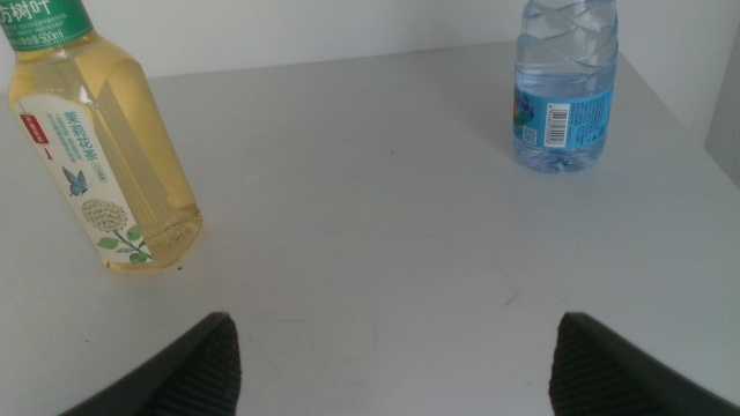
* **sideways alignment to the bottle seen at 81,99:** 0.157 metres to the left
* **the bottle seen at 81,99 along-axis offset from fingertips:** 0.174 metres
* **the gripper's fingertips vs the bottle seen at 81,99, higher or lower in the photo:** lower
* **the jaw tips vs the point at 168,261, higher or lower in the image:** lower
